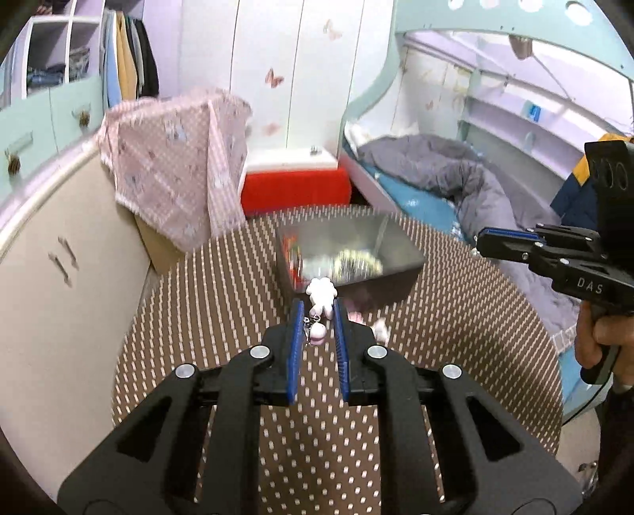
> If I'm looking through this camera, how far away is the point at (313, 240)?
29.0 cm
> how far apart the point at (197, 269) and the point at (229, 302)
7.2 cm
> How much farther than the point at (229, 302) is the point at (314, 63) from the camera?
98.5 cm
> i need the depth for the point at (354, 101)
146.3 cm
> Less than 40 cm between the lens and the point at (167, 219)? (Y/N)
N
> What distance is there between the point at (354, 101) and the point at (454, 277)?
154.3 cm
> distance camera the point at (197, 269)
28.5 cm
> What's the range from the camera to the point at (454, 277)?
31.7 cm
